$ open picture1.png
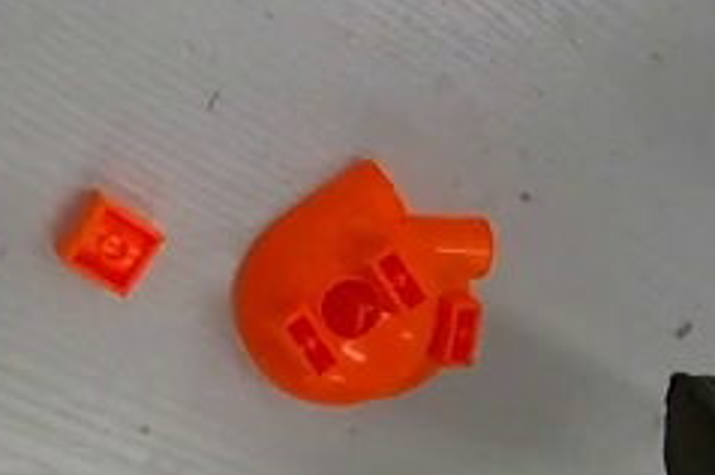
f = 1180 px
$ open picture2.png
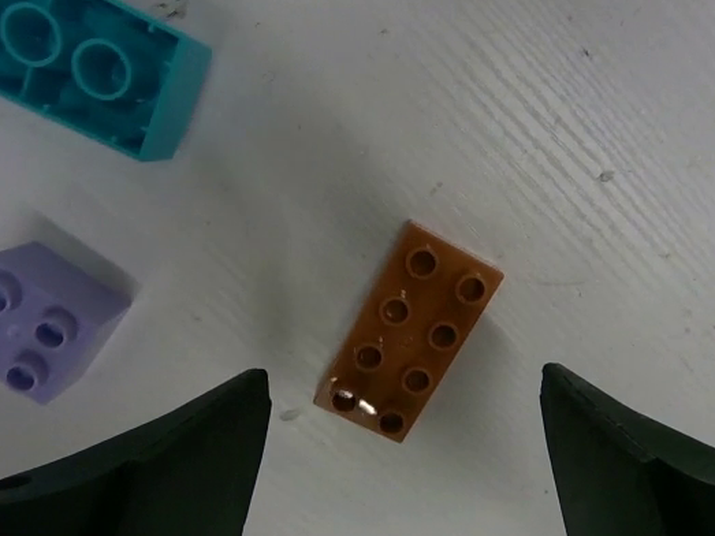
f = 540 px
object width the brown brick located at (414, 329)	1.2 inches
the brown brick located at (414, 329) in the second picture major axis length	2.4 inches
